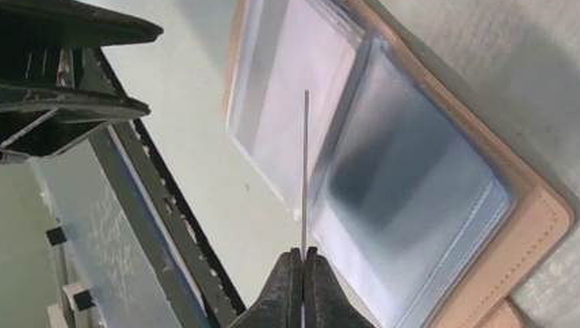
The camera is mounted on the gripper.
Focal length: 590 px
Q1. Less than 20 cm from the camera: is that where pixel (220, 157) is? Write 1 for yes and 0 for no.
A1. 0

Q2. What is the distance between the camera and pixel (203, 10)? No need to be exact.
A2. 0.29 m.

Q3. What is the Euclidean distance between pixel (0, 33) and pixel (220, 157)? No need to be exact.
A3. 0.12 m.

